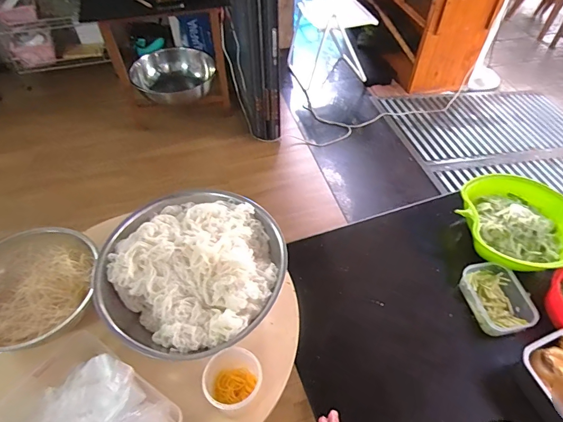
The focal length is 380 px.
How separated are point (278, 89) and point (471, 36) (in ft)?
3.75

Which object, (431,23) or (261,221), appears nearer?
(261,221)

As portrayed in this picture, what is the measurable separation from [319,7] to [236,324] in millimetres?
2098

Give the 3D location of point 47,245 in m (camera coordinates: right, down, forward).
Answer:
(-0.462, 0.068, 0.776)

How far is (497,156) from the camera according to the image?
80.28 inches

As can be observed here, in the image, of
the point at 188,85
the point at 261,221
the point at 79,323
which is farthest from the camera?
the point at 188,85

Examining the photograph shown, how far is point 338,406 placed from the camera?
0.72 m

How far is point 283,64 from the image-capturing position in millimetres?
2445

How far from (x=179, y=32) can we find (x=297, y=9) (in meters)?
0.72

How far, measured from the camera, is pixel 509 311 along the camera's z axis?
79.5 centimetres

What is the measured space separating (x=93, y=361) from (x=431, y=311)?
2.169 ft

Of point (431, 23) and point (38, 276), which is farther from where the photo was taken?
point (431, 23)

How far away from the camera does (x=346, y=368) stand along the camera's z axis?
2.503 feet

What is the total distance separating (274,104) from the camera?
194.0 centimetres

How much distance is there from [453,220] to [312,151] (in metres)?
1.29

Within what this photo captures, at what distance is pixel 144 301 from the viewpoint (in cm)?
72.8

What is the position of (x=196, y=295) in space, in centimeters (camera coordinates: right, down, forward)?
(-15.9, 15.9, 72.5)

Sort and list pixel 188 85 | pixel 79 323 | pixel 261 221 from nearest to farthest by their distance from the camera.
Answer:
pixel 79 323 < pixel 261 221 < pixel 188 85

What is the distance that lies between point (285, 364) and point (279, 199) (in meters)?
1.12

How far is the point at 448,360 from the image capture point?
76.1 centimetres

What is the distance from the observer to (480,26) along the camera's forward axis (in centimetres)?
205.2

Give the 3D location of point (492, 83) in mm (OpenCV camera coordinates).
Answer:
(1259, -762, 2219)

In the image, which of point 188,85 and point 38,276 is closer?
point 38,276
